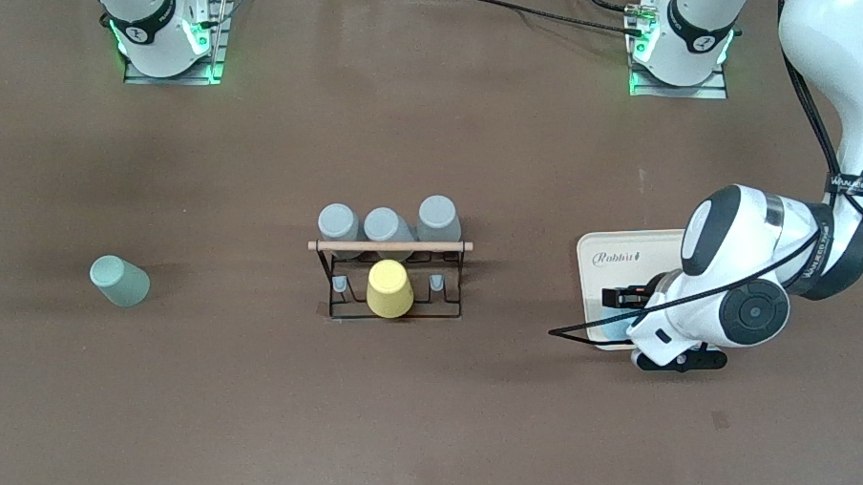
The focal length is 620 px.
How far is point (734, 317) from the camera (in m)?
0.626
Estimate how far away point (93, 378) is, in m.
1.071
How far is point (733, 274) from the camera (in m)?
0.634
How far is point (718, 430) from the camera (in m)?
1.042
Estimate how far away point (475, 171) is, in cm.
120.2
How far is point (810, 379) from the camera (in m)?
1.074
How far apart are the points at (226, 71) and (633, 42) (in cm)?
84.3
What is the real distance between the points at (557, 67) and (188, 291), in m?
0.854
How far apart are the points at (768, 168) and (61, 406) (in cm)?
136.0
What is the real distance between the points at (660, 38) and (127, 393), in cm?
118.4
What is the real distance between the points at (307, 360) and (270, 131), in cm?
47.3
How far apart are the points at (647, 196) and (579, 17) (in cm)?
43.0
